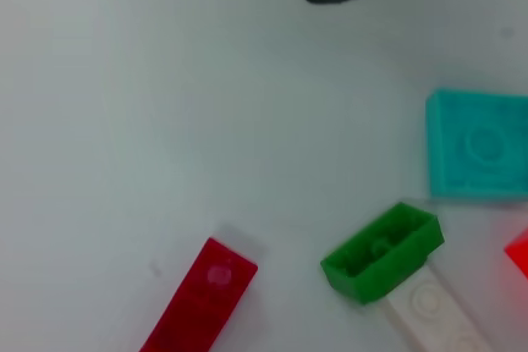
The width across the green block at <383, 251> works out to 19 millimeters.
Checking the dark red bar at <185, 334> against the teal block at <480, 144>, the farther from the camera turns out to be the teal block.
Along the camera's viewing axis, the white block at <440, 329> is 204 millimeters out.
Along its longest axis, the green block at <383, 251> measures 34 millimeters.
